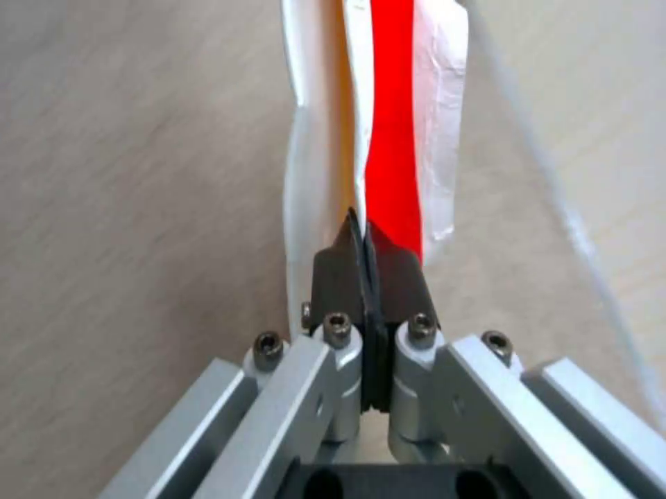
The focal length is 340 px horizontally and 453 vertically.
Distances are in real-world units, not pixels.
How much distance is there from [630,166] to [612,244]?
0.081m

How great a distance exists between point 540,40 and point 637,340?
35.6 centimetres

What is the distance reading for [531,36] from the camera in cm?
54.5

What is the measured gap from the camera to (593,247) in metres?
0.486

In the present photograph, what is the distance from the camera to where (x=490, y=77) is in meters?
0.591

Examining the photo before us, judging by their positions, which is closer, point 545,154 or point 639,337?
point 639,337

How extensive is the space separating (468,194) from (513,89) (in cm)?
23.3

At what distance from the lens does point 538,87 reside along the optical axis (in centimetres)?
53.6

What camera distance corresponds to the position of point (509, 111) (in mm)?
563

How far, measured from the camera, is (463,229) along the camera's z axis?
39.8 cm

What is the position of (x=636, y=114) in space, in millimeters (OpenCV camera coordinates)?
(396, -134, 449)

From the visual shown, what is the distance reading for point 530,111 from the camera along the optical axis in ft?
1.800

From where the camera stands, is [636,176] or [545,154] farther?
[545,154]

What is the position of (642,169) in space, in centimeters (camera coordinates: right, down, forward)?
(40.0, -8.0, 44.7)

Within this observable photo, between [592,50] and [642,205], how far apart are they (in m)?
0.177

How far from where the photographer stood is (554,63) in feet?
1.709

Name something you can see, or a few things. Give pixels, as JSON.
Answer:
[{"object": "carton", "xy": [393, 138]}]
